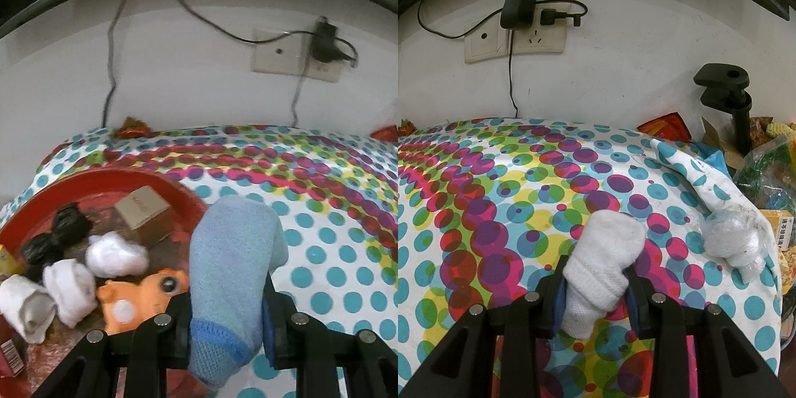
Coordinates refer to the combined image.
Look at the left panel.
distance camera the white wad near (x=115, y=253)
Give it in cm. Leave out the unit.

19.2

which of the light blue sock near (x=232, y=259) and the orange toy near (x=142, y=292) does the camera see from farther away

orange toy

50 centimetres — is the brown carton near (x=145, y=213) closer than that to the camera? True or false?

True

